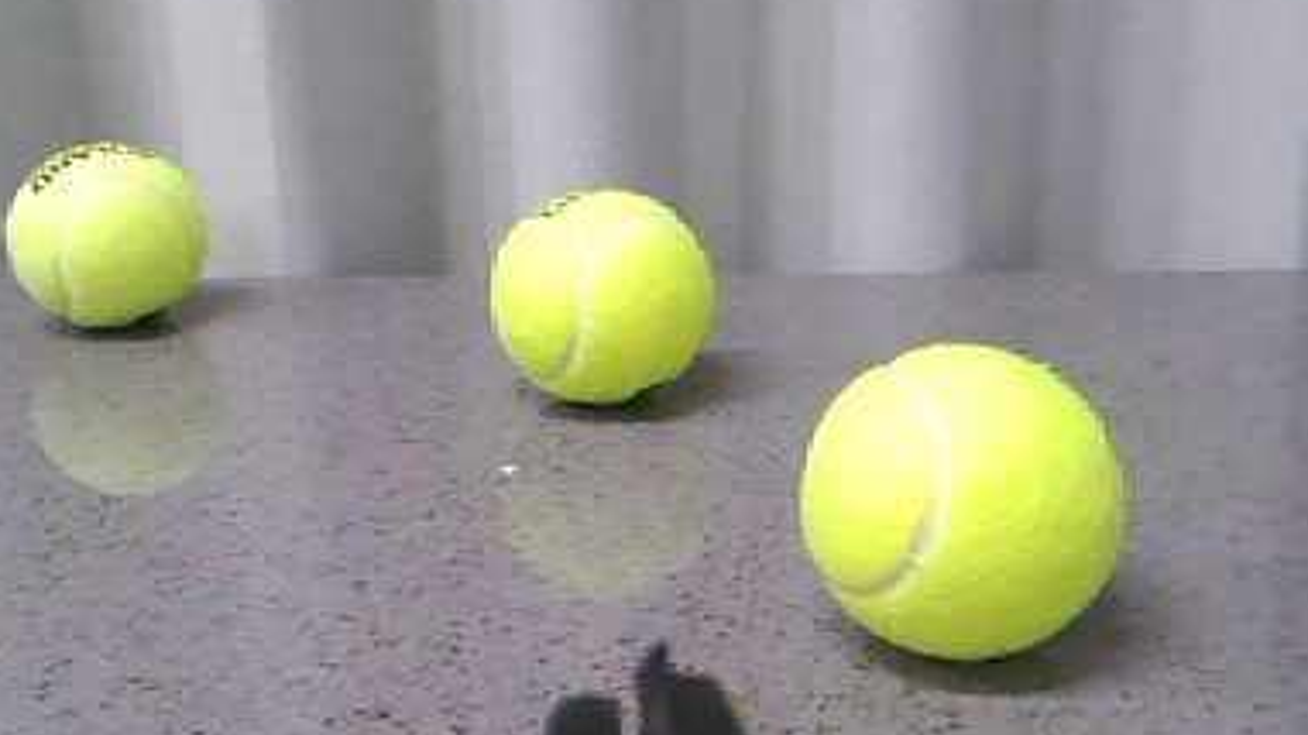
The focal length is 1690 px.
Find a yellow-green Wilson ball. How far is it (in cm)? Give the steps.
Pixel: (959, 499)
Endpoints: (848, 387), (1077, 615)
Span in the image = √((1077 - 848)² + (615 - 387)²) = 323 px
True span ≈ 6.5 cm
Depth = focal length × true span / span in the image = 1690 × 6.5 / 323 = 34.0 cm
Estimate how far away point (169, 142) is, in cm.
68.5
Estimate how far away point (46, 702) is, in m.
0.36
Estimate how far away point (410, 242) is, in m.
0.70
